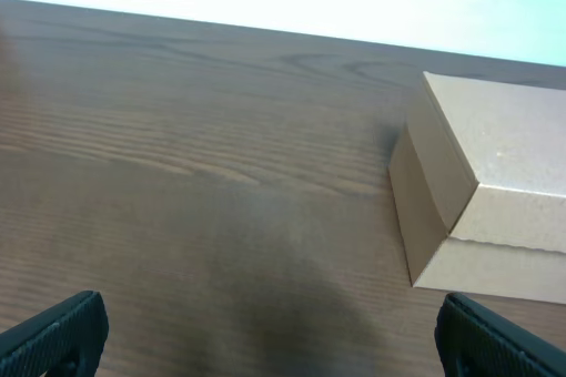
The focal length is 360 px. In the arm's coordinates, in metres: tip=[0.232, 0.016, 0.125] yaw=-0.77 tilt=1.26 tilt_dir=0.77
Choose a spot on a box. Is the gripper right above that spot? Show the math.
Box: pixel (511, 217)
Going straight down, the gripper lands: below the image
Error right in the image ≈ 0.139 m
Error up in the image ≈ 0.085 m
Image right, in the arm's axes = (cos(yaw), sin(yaw)) = (cos(-0.77), sin(-0.77)) = (0.718, -0.696)
Image up, in the arm's axes = (-sin(yaw), cos(yaw)) = (0.696, 0.718)
Move = error right × image right + error up × image up = 0.139 × (0.718, -0.696) + 0.085 × (0.696, 0.718) = (0.159, -0.036) m
Goal = tip + move = (0.232, 0.016) + (0.159, -0.036) = (0.391, -0.020) m
Distance to move = √(0.159² + (-0.036)²) = 0.163 m
Lined up (within 0.02 m)? 0.163 ≥ 0.02, so no
